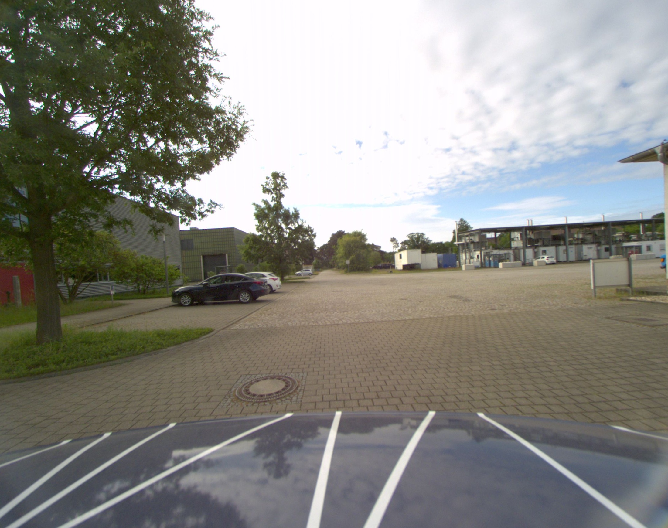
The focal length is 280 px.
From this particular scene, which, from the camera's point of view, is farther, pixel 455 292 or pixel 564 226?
pixel 564 226

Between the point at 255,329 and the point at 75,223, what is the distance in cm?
473

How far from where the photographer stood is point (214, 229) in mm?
53903

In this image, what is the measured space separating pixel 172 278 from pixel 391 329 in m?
18.7

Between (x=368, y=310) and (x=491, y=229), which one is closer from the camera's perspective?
(x=368, y=310)

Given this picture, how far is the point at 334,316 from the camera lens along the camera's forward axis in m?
9.14

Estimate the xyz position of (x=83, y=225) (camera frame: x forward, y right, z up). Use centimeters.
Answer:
(624, -552, 84)

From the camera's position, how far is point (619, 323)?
19.9 ft

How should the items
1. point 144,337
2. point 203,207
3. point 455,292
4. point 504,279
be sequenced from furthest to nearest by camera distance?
point 504,279 > point 455,292 > point 203,207 > point 144,337

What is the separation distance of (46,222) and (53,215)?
0.18 meters

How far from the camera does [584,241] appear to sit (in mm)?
54793

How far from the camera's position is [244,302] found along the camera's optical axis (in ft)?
42.3

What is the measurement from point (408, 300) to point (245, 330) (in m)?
7.44

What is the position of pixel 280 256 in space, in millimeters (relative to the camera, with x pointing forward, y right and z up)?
(32822, -6356, 873)

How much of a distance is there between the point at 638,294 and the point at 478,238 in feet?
146

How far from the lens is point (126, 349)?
5.68 meters

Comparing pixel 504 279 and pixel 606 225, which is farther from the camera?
pixel 606 225

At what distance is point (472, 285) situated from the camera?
714 inches

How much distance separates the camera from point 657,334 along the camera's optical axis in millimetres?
5103

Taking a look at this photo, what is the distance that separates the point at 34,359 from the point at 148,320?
5.41m

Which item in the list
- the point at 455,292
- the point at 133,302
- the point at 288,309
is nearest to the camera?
the point at 288,309

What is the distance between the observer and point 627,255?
46089mm

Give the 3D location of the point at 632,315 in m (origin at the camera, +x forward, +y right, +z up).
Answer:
(6.74, 7.47, -1.28)
